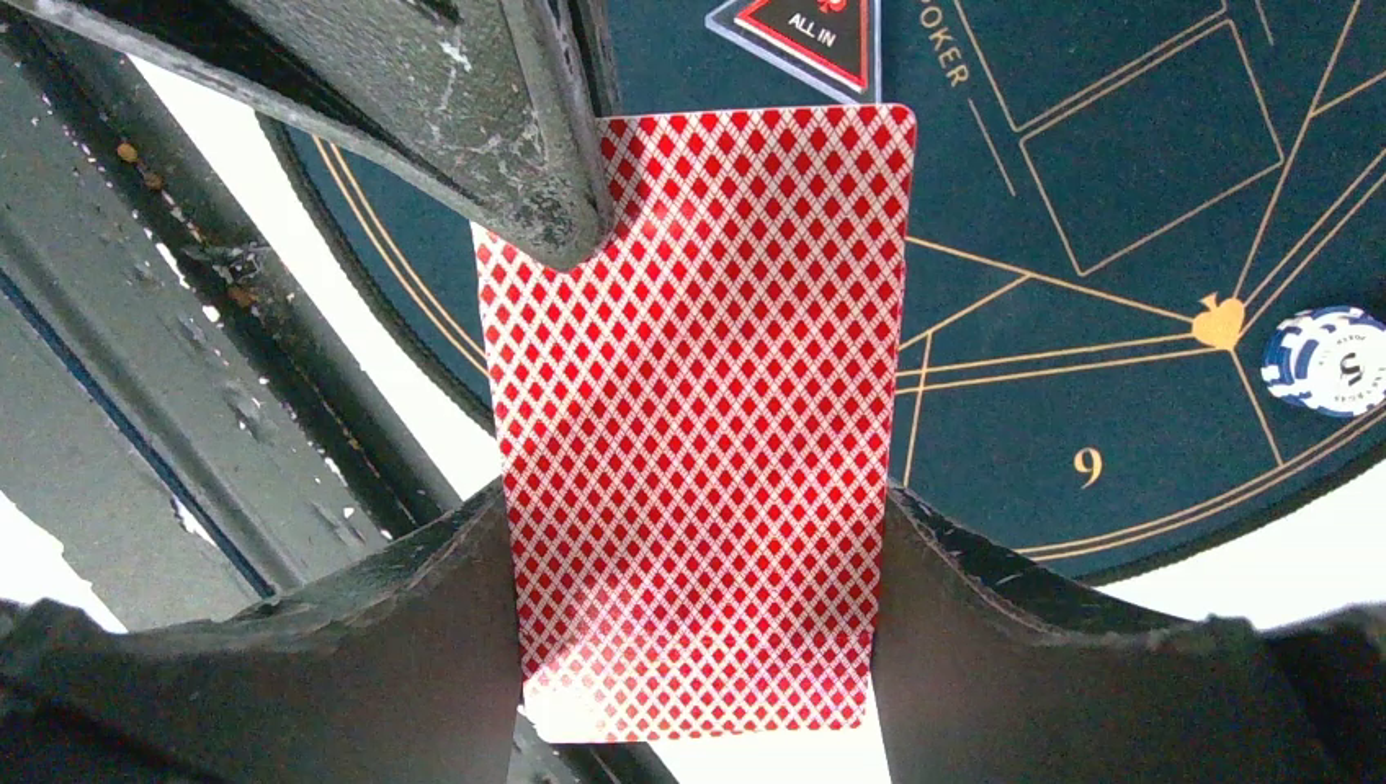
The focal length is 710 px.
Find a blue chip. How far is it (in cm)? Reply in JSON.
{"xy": [1326, 363], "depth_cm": 27.5}
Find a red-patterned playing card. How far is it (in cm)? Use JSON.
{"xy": [703, 378], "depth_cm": 10.6}
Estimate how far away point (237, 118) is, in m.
0.266
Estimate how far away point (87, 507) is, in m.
0.290
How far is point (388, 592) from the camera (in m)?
0.079
